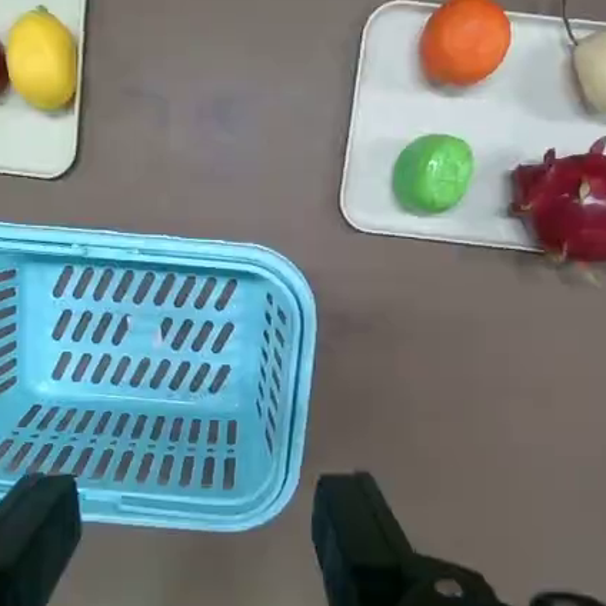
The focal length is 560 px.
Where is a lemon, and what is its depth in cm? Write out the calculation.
Location: (42, 59)
Edges: (42, 7), (42, 110)
Span in the image = 110 - 7 = 103 px
Actual span ≈ 8.9 cm
Distance = focal length × actual span / span in the image = 560 × 8.9 / 103 = 48.4 cm
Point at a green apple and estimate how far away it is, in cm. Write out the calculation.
Location: (433, 173)
Edges: (433, 135), (433, 215)
Span in the image = 215 - 135 = 80 px
Actual span ≈ 7.2 cm
Distance = focal length × actual span / span in the image = 560 × 7.2 / 80 = 50.4 cm
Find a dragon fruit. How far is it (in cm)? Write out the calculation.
Location: (595, 209)
Edges: (599, 140), (599, 262)
Span in the image = 262 - 140 = 122 px
Actual span ≈ 10.9 cm
Distance = focal length × actual span / span in the image = 560 × 10.9 / 122 = 50.0 cm
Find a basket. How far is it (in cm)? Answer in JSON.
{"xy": [105, 378], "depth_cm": 61.2}
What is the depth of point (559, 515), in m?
0.63
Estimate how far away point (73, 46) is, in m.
0.51
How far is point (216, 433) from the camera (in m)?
0.57
